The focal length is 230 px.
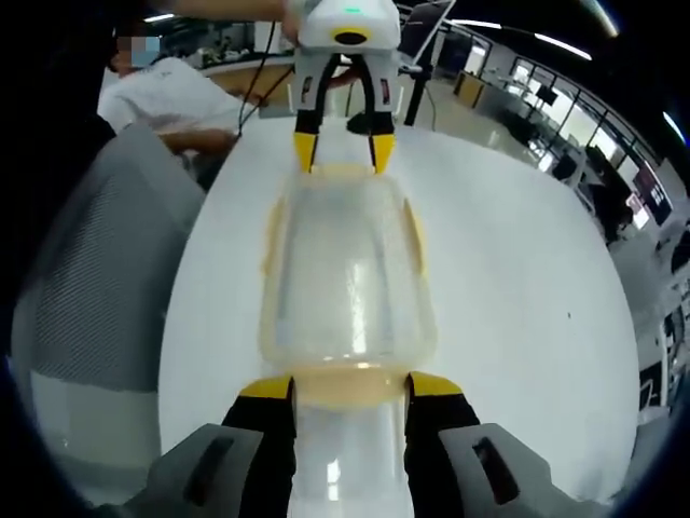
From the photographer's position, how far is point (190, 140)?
477 millimetres

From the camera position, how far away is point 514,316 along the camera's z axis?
9.52 inches

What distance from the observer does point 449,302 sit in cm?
24.3

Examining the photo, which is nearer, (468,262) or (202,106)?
(468,262)

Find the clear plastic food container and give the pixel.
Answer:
(347, 270)

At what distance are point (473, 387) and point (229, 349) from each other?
25.5 cm

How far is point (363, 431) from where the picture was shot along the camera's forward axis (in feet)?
0.54

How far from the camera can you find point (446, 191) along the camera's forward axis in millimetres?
352

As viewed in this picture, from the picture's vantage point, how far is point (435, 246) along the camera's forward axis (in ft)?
0.93

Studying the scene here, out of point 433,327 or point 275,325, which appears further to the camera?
point 433,327

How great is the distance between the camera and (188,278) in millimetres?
219

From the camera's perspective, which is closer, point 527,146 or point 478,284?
point 478,284

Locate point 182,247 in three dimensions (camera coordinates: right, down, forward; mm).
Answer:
(-235, -26, 261)

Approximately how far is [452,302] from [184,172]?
409 mm

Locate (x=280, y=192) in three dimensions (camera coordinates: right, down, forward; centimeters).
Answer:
(-9.5, -10.3, 30.0)

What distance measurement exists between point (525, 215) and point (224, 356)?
0.56 meters

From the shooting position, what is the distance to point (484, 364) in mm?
207
